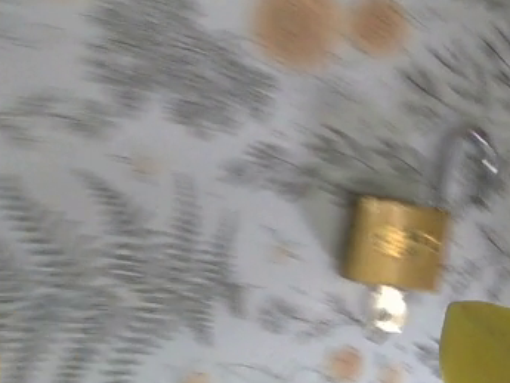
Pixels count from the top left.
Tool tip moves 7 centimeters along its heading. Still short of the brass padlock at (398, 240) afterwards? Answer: yes
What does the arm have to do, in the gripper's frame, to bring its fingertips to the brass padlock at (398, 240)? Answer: 8.4 centimeters to the right, 8.8 centimeters down and 14.2 centimeters forward
